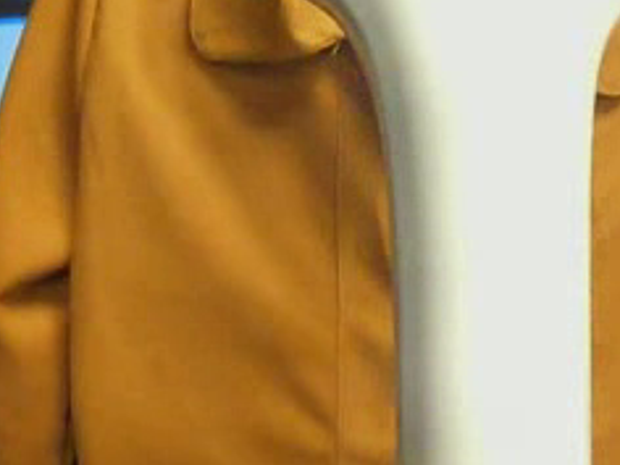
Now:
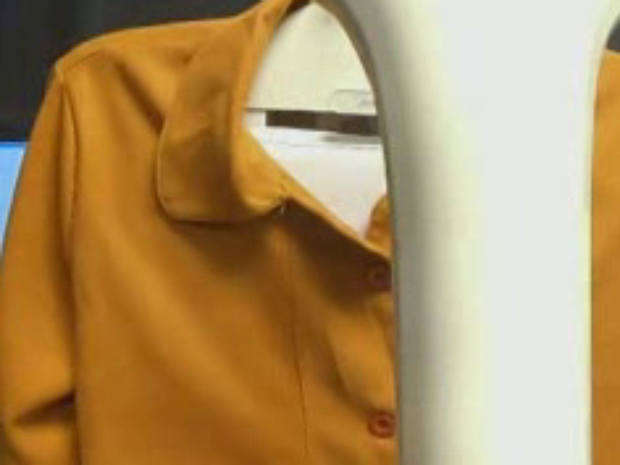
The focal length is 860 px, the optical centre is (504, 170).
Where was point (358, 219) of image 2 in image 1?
hidden
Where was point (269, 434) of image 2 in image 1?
[293, 322]
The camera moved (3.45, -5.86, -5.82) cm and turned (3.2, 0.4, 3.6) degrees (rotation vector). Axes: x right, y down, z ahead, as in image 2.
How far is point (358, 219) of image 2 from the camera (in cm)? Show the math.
Same point in image 1: hidden, so can't triangulate
Depth by eye ≈ 45.8 cm
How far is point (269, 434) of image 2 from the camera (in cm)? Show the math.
Same point in image 1: (293, 322)
Lens distortion: too large to triangulate
Depth by eye ≈ 45.3 cm
